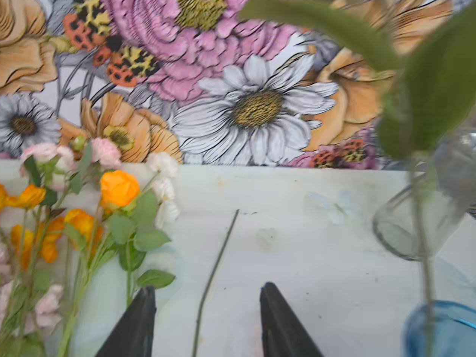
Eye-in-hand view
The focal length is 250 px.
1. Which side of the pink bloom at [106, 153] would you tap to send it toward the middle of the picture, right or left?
left
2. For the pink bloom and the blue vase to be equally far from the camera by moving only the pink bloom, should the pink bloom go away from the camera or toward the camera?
toward the camera
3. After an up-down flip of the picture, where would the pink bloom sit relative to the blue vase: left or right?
left
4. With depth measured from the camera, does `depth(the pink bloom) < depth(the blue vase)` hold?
no
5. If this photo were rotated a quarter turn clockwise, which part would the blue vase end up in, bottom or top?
bottom
